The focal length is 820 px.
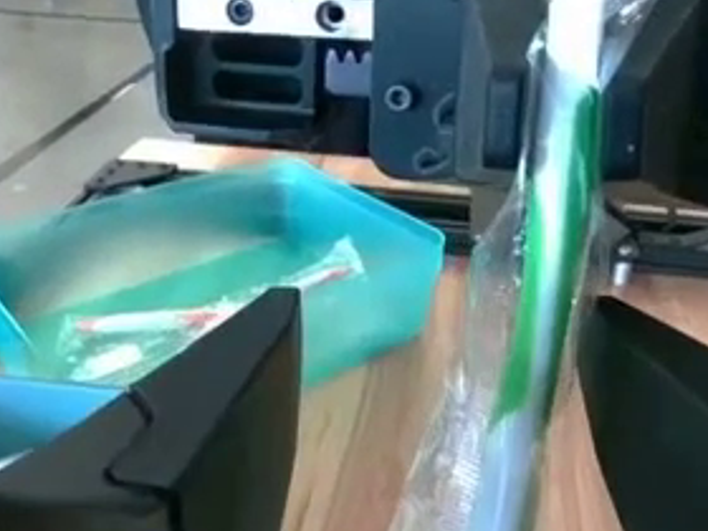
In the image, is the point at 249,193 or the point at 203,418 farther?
the point at 249,193

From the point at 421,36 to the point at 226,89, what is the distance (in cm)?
5.9

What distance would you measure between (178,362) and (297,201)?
1.837ft

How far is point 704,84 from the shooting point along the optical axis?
0.458 ft

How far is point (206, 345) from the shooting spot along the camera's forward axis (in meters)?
0.088

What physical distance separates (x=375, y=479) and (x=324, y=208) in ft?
0.797

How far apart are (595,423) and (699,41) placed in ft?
0.245

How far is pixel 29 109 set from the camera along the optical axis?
3524 millimetres

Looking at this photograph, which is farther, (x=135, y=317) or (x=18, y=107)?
(x=18, y=107)

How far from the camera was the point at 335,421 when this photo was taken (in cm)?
46.8

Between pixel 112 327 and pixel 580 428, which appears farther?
pixel 112 327

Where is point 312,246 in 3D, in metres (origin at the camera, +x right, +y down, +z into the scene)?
(-0.032, -0.016, 0.631)

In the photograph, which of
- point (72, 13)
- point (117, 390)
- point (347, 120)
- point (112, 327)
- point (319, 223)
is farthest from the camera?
point (72, 13)

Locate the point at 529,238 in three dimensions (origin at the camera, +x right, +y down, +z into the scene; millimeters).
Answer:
(20, -3, 93)

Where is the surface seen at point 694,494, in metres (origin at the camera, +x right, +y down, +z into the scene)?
(0.032, 0.021, 0.078)

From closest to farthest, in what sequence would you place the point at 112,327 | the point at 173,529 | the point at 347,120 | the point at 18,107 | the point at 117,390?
the point at 173,529 → the point at 347,120 → the point at 117,390 → the point at 112,327 → the point at 18,107

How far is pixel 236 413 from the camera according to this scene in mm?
73

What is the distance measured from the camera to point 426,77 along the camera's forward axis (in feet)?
0.502

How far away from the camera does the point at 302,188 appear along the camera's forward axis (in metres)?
0.633

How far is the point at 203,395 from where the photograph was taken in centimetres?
7.6

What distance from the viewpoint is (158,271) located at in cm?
60.0

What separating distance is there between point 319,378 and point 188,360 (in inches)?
16.37

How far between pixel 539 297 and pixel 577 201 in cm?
1.2
